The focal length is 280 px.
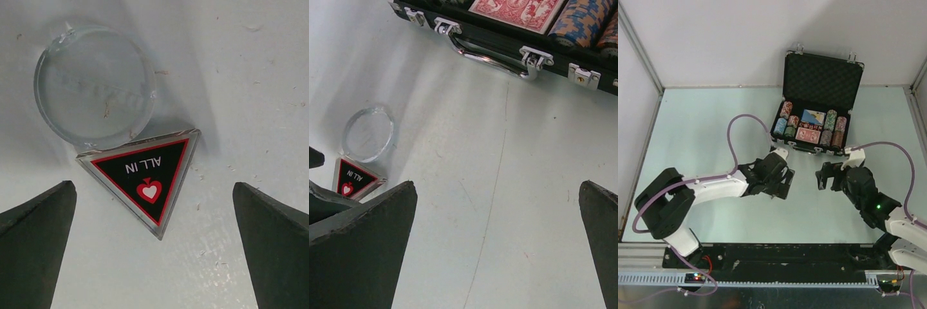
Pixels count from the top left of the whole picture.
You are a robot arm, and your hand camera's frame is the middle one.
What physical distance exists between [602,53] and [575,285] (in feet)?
0.641

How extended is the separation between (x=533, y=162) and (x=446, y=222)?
100 mm

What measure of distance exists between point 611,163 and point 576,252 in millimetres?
82

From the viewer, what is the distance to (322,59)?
1.291 feet

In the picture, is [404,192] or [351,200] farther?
[351,200]

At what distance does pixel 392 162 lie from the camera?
30.7 cm

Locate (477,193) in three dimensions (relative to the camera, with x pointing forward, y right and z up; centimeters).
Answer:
(26.4, 1.4, -3.7)

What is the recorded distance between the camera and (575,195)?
0.232m

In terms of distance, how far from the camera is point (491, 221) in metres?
0.251

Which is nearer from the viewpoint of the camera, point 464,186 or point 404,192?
point 404,192

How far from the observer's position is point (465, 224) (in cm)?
25.9

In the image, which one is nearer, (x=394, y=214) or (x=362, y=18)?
(x=394, y=214)

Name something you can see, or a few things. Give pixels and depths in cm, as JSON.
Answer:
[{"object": "case handle", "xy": [489, 58], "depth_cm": 29.3}]

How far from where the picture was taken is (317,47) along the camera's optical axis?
1.328 ft

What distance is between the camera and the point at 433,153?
0.293 meters

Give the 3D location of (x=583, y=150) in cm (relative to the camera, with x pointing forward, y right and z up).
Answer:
(24.0, 11.0, 0.3)

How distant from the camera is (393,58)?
352 millimetres

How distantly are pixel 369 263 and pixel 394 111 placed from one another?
0.803ft
